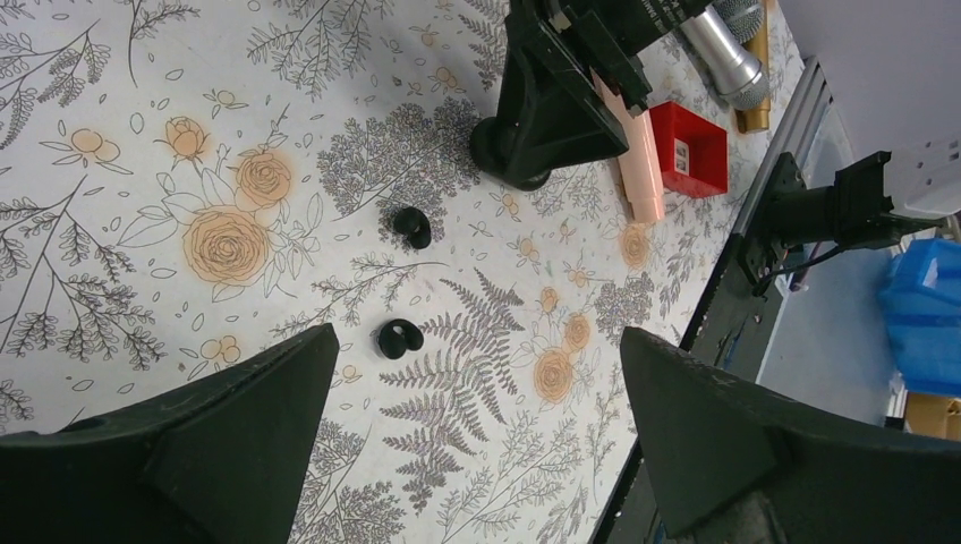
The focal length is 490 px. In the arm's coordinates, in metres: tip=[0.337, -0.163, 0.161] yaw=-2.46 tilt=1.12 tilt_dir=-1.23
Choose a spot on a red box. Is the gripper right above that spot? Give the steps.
Red box: at (691, 181)
Spot straight below the gripper: (325, 340)
Gap right in the image: about 0.319 m
Gap up in the image: about 0.147 m
Image right, in the arm's axes = (cos(yaw), sin(yaw)) = (cos(-2.46), sin(-2.46)) = (-0.777, -0.630)
Image up, in the arm's axes = (-sin(yaw), cos(yaw)) = (0.630, -0.777)
Move = gap right * image right + gap up * image up = 0.319 * (-0.777, -0.630) + 0.147 * (0.630, -0.777) = (-0.155, -0.315) m
Goal = tip + move = (0.337, -0.163) + (-0.155, -0.315) = (0.182, -0.478) m
Distance to move = sqrt((-0.155)^2 + (-0.315)^2) = 0.351 m
Lined up (within 0.02 m)? 0.351 >= 0.02, so no
